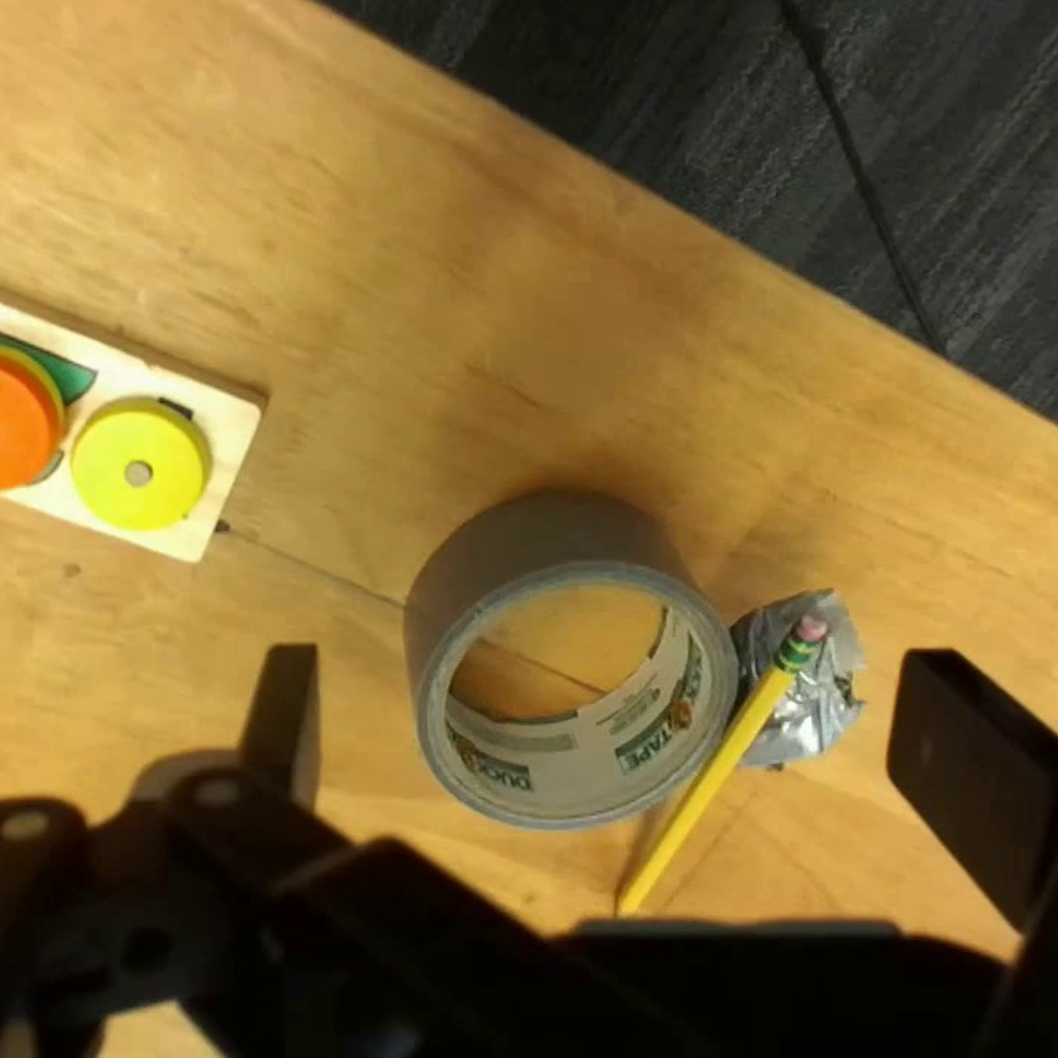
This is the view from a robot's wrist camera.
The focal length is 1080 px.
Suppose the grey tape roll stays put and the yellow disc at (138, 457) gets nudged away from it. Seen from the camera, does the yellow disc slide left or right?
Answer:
left
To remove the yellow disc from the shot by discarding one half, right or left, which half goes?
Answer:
left
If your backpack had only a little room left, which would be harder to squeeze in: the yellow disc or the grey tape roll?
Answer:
the grey tape roll
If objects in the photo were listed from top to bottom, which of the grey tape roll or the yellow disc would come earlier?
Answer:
the yellow disc
